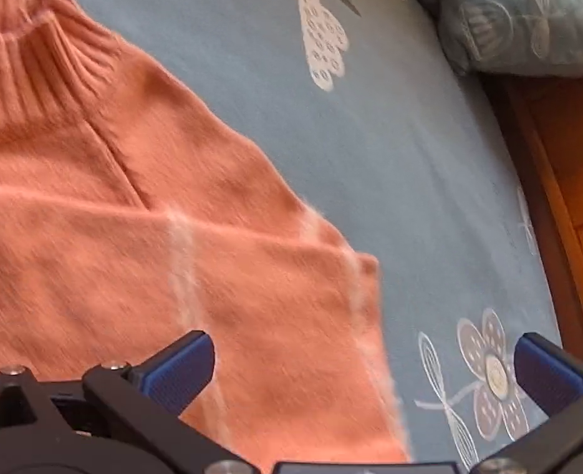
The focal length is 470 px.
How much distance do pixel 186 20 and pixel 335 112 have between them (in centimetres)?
13.5

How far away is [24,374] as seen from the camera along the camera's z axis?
0.090m

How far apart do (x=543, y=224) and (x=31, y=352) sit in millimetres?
742

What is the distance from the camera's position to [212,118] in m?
0.222

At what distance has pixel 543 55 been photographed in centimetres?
61.5

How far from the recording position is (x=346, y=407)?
214mm

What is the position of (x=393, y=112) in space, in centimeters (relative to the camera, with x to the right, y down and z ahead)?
(9.5, -11.9, 42.5)

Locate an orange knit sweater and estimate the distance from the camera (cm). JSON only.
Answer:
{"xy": [27, 211], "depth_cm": 13.6}

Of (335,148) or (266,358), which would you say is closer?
(266,358)

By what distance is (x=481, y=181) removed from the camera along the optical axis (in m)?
0.566

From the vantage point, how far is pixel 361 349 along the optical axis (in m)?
0.243

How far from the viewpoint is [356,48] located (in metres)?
0.411

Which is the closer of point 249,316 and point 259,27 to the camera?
point 249,316

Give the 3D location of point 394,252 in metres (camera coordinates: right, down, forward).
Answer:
(0.075, 0.012, 0.335)

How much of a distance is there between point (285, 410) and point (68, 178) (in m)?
0.126

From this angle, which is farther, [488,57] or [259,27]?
[488,57]

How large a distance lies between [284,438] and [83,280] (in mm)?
100

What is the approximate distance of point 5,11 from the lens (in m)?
0.152
